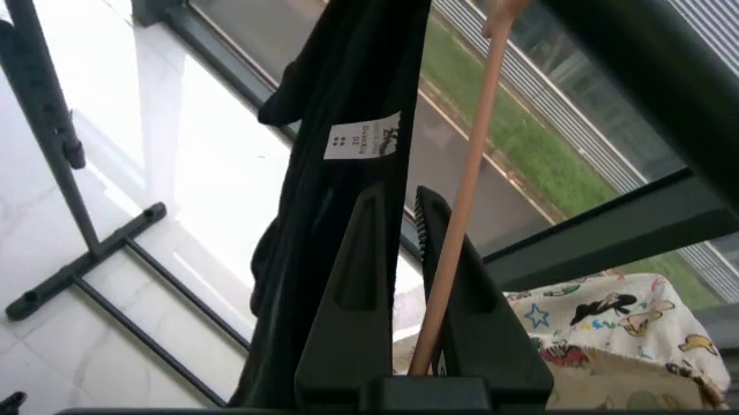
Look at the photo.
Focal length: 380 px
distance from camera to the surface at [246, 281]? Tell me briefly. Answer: The camera is 103.2 centimeters from the surface at [246, 281].
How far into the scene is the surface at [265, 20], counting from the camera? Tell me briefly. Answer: Approximately 115.1 centimeters.
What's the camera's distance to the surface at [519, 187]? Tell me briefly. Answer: 100.1 centimeters from the camera.
